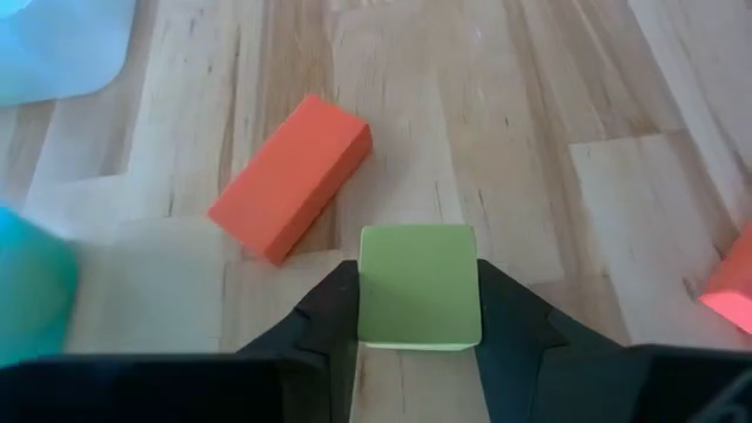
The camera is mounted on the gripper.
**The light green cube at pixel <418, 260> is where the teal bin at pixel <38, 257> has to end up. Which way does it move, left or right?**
Right.

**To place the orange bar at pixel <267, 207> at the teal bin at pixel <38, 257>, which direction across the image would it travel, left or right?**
Left.

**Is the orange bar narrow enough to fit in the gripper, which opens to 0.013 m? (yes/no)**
No.

